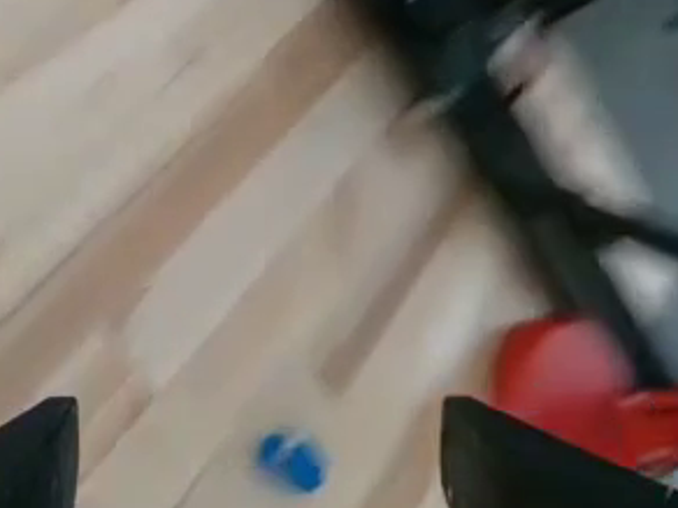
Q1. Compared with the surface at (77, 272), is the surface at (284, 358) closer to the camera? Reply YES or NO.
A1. NO

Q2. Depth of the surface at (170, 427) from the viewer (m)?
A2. 0.352 meters

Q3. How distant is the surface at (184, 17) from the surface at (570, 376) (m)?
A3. 0.356 meters

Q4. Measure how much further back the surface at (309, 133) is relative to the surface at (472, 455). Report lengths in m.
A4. 0.360 meters

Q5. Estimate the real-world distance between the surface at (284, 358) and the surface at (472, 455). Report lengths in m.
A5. 0.318 meters

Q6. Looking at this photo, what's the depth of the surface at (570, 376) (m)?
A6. 0.557 meters

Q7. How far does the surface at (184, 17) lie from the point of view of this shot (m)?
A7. 0.408 meters

